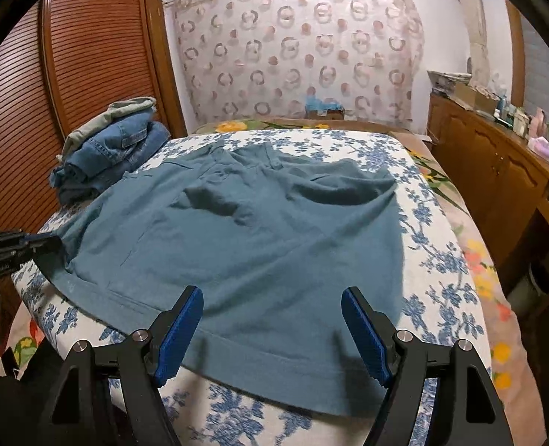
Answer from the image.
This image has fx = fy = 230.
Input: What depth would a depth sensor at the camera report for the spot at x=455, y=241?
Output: 17.1 cm
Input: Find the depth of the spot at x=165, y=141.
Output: 47.6 cm
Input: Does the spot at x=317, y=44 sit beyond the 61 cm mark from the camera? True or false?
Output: True
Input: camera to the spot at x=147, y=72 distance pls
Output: 98.2 cm
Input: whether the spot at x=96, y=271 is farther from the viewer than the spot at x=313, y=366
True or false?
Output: True
